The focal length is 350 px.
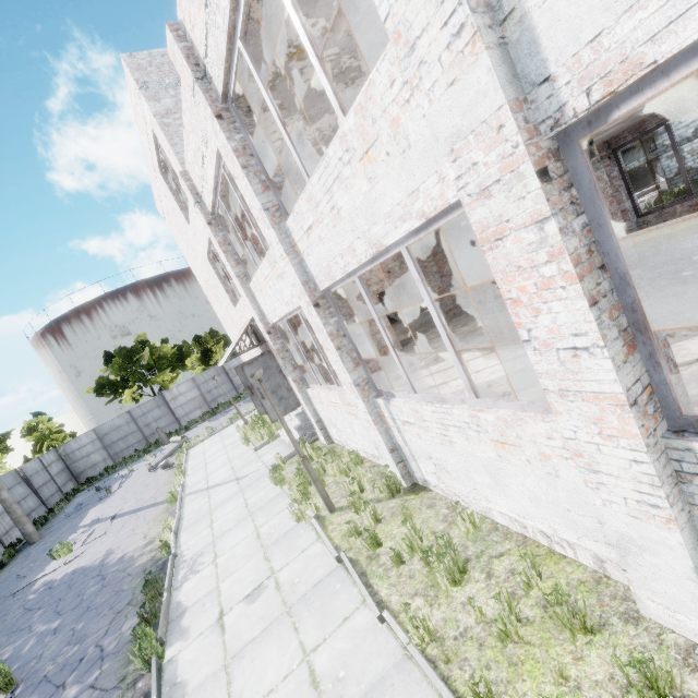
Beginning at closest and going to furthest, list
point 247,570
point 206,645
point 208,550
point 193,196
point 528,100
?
point 528,100
point 206,645
point 247,570
point 208,550
point 193,196

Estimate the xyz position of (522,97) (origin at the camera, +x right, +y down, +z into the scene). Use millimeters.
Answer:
(1073, -1550, 2152)

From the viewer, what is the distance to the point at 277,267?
7.44 meters

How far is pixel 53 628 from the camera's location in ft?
27.3

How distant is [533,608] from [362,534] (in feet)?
9.89

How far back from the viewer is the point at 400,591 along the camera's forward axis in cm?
467

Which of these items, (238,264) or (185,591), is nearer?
(185,591)

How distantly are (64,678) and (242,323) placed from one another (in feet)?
34.2

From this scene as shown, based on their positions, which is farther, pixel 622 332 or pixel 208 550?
pixel 208 550

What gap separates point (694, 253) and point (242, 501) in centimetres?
1264

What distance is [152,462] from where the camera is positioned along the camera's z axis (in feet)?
75.2

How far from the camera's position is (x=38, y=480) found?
2400 cm

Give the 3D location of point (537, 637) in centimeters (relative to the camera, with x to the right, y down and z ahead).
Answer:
(185, 284, 344)

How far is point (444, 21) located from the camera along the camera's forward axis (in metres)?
2.16

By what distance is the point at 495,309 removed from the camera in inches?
459

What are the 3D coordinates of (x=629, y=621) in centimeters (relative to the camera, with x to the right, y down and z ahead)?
(258, 250, 321)

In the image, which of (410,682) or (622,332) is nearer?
(622,332)

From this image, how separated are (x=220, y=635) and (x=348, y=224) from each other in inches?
257

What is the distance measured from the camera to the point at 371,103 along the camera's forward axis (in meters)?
3.20

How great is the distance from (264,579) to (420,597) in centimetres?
314

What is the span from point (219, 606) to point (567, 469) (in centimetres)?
620

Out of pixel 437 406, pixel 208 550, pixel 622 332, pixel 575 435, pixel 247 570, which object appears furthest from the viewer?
pixel 208 550

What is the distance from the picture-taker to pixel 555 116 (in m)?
2.10
